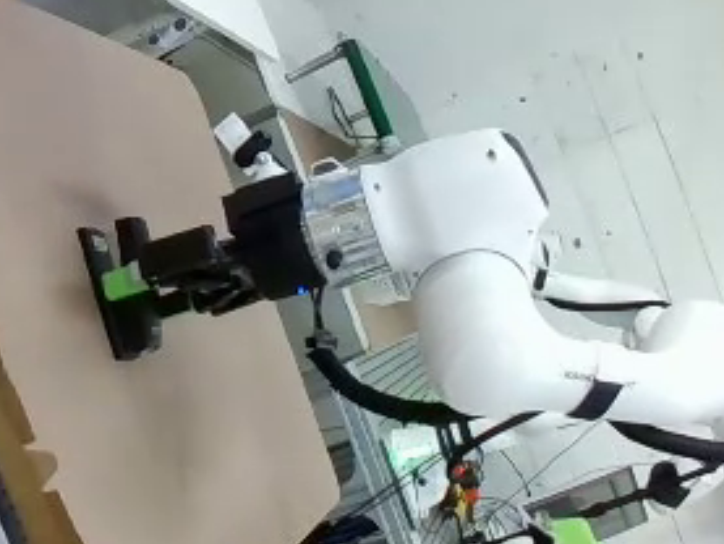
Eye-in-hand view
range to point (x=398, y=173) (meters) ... 0.718
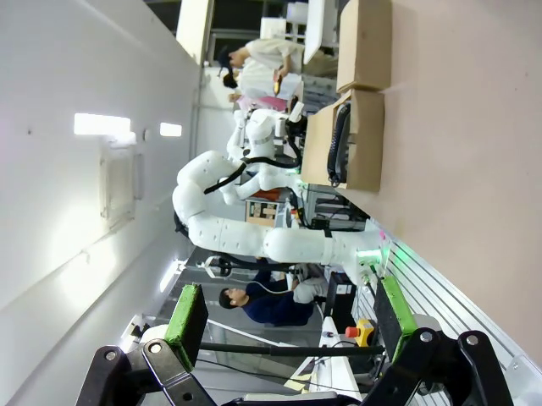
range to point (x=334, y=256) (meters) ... 0.971
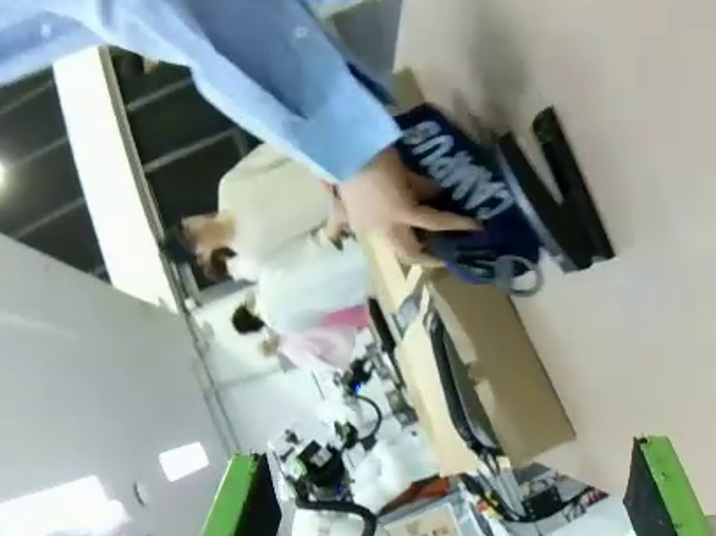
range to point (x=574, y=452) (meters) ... 0.736
